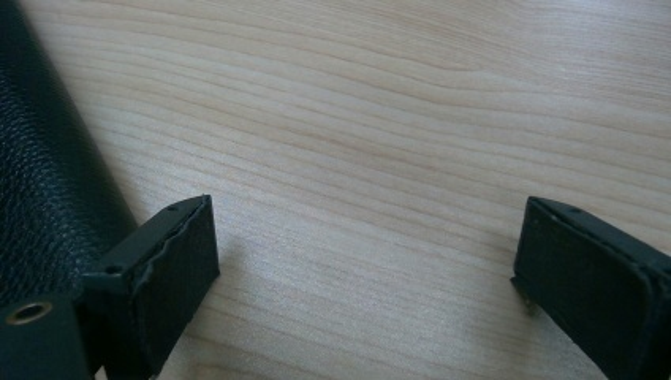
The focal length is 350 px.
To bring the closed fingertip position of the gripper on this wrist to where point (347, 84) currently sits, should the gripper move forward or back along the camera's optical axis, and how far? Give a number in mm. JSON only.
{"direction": "forward", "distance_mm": 19}

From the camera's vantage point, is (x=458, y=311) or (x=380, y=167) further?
(x=380, y=167)

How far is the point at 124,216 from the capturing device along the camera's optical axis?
0.089 metres

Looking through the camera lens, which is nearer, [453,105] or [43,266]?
[43,266]

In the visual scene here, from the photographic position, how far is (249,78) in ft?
0.437

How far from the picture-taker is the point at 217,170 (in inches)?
4.47

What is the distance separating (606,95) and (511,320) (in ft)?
0.316

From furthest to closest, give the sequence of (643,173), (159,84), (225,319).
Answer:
(159,84) > (643,173) > (225,319)

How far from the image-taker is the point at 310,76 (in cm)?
13.3

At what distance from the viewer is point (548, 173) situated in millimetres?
112

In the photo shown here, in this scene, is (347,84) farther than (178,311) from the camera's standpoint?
Yes

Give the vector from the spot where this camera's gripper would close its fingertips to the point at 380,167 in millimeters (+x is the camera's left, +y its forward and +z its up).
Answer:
(-6, 1, 14)

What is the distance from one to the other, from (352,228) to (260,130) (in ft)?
0.159

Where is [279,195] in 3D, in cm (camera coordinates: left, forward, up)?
(1.8, 10.9, -0.2)

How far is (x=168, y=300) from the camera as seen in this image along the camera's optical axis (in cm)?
6.6

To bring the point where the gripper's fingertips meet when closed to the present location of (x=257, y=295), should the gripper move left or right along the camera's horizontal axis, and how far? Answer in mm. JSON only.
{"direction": "left", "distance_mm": 30}

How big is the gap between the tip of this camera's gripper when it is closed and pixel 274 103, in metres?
0.051

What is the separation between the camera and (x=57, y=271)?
8.1 cm

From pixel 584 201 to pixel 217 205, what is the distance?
0.115 m

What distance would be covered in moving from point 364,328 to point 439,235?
0.035 meters

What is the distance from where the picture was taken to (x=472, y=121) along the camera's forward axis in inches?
4.83

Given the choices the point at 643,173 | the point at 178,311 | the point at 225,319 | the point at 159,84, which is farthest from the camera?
the point at 159,84

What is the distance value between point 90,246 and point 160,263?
33 mm

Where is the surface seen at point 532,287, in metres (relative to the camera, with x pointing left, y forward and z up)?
(-0.048, 0.082, -0.024)

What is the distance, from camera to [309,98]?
12.8cm

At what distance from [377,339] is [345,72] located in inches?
3.79

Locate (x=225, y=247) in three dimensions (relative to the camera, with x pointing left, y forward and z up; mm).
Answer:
(32, 101, -17)
